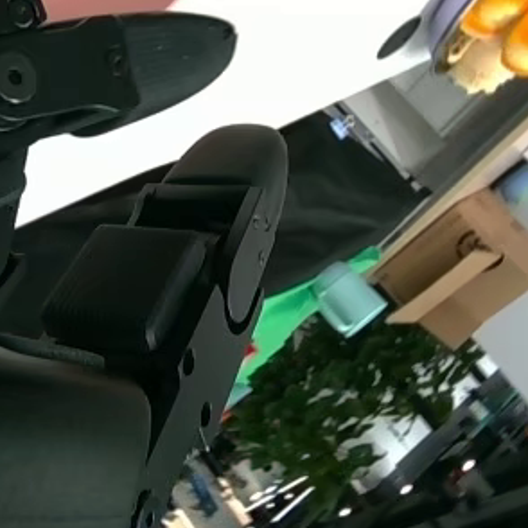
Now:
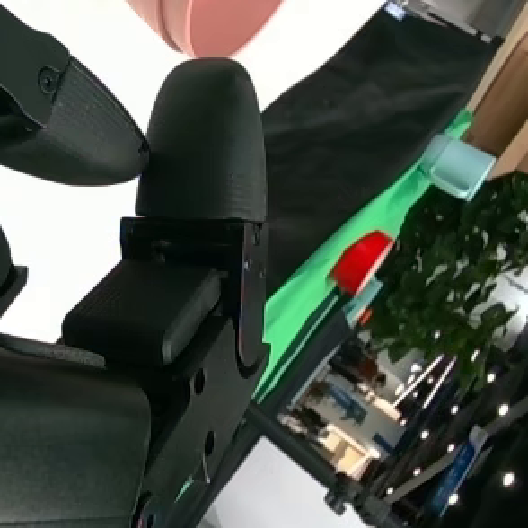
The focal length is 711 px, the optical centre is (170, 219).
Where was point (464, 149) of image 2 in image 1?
[358, 285]
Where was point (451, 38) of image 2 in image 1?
[384, 174]
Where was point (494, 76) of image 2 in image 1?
[424, 227]
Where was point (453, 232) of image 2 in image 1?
[348, 361]
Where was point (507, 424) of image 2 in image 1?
out of view
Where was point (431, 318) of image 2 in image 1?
[303, 438]
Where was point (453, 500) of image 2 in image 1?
out of view
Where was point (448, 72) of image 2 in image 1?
[367, 205]
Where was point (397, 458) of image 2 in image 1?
out of view
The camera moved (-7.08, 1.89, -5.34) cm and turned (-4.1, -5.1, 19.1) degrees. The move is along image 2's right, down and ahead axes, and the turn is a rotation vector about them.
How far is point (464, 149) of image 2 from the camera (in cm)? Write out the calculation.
Same point in image 1: (358, 285)
Lens distortion: small
Without the rotation = (358, 285) rotated by (4.1, 5.1, -19.1) degrees = (429, 158)
Disparity in x = 429 - 464 = -35 px
Pixels from centre = 429 - 170 = 259 px
Depth = (focal length * move right - pixels from centre * move ahead) / disparity = (711 * (-7.08) - 259 * (-5.34)) / (-35) = (-5033.88 - (-1383.06)) / (-35) = -3650.82 / (-35) = 104.3 cm
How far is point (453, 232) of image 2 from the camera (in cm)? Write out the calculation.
Same point in image 1: (348, 361)
Lens distortion: small
Without the rotation = (348, 361) rotated by (4.1, 5.1, -19.1) degrees = (443, 235)
Disparity in x = 443 - 453 = -10 px
Pixels from centre = 443 - 170 = 273 px
Depth = (focal length * move right - pixels from centre * move ahead) / disparity = (711 * (-7.08) - 273 * (-5.34)) / (-10) = (-5033.88 - (-1457.82)) / (-10) = -3576.06 / (-10) = 357.6 cm
